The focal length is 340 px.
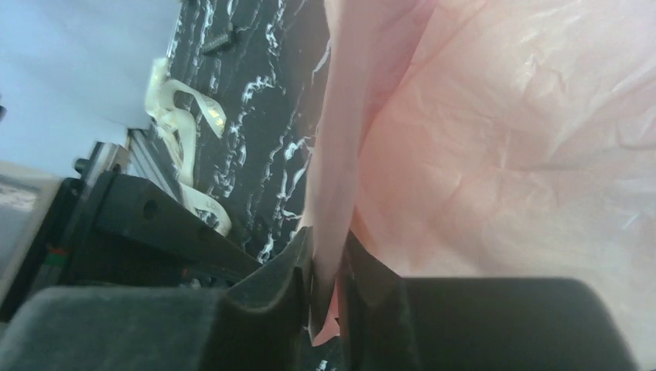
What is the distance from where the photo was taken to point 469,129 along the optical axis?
189 mm

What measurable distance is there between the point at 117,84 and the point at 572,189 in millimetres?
715

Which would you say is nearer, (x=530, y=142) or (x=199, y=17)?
(x=530, y=142)

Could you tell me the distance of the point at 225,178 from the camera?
1.436ft

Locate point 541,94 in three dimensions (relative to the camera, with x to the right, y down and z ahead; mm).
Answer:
(104, -46, 162)

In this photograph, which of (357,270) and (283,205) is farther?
(283,205)

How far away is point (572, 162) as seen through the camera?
15.3cm

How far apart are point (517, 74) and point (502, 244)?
0.088 meters

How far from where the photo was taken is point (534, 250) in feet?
0.533

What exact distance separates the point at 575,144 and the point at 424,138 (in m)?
0.079

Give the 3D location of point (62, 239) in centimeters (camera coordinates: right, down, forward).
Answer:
(-9.5, 1.8, 11.8)

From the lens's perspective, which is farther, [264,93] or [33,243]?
[264,93]

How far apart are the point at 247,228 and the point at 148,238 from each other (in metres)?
0.278

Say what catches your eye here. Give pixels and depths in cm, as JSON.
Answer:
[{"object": "ribbon", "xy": [182, 116], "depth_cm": 49.2}]

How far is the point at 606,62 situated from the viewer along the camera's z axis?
0.144 m

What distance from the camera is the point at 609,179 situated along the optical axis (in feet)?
0.472

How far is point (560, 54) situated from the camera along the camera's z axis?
156 mm

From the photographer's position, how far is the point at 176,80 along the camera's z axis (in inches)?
19.73
